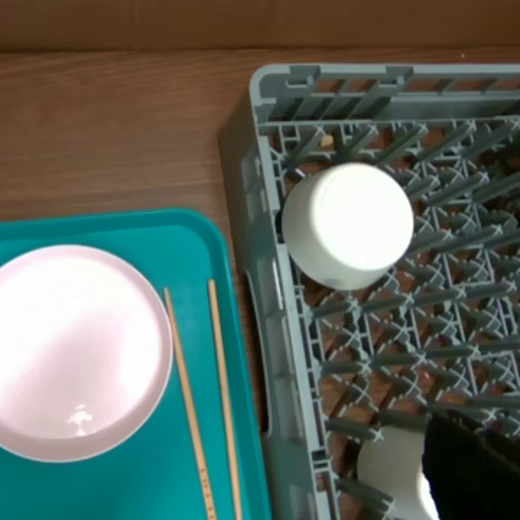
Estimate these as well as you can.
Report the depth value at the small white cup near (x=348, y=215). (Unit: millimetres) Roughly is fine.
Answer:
399mm
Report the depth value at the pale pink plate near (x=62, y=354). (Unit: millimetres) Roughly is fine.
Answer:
425mm
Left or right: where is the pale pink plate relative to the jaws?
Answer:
left
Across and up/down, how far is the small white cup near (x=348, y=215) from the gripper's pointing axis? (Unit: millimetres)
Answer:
right by 123mm / down by 69mm
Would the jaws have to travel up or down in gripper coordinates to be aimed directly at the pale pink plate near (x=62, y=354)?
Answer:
down
